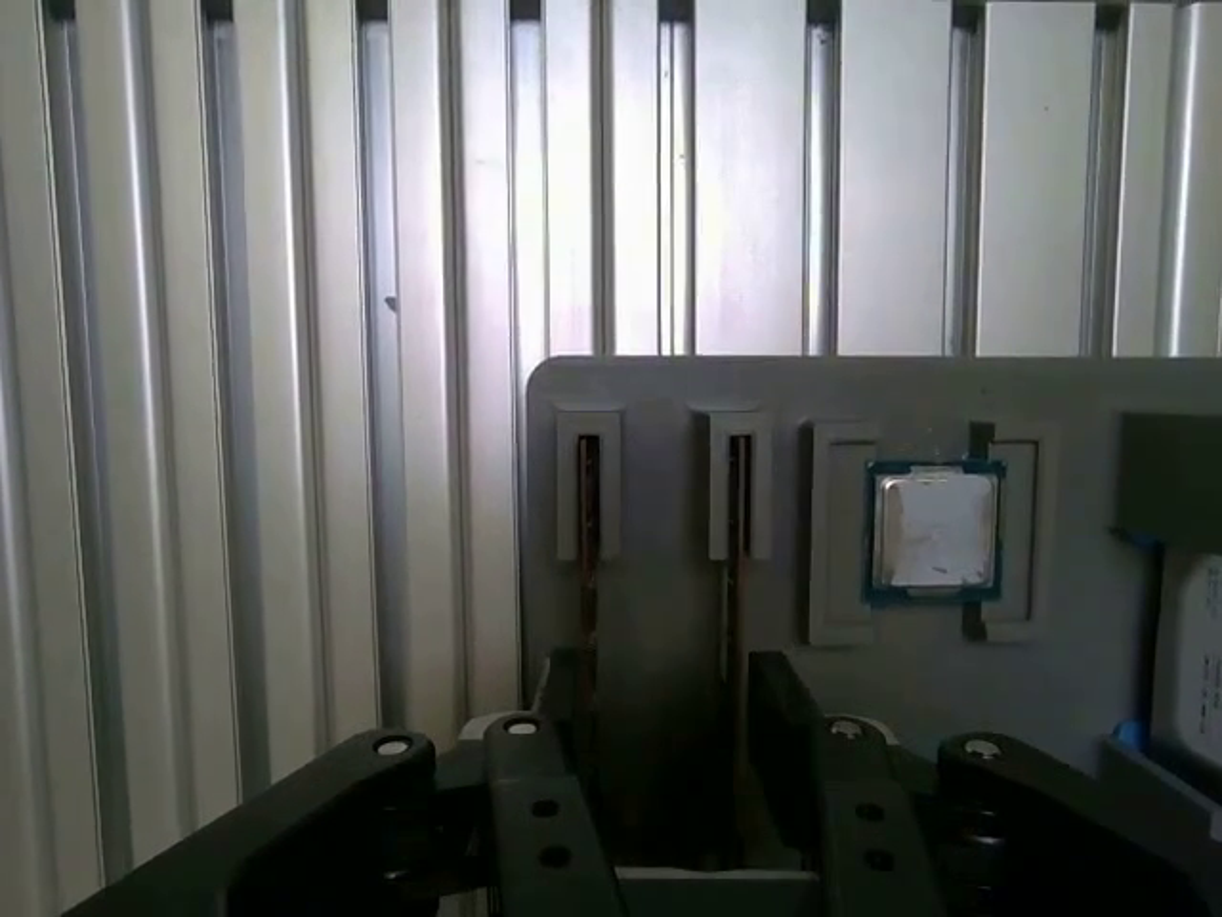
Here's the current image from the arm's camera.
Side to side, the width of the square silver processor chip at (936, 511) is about 3 cm.
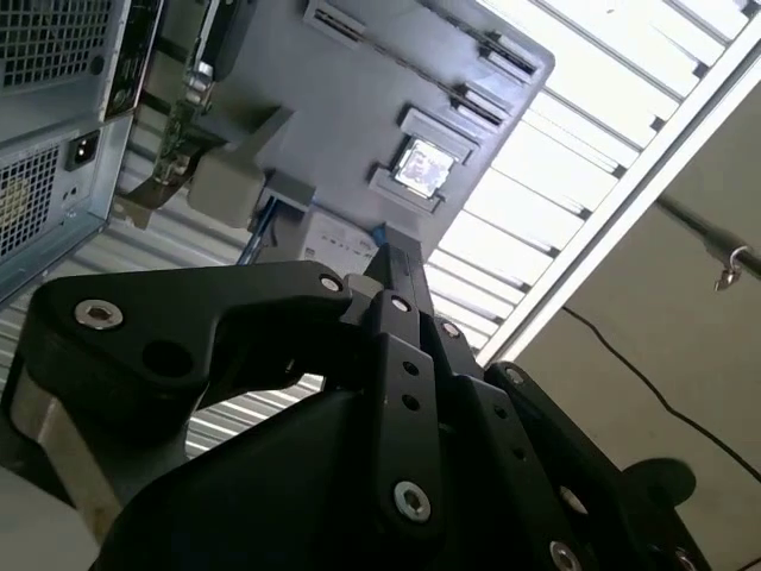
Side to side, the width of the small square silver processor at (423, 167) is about 4 cm.
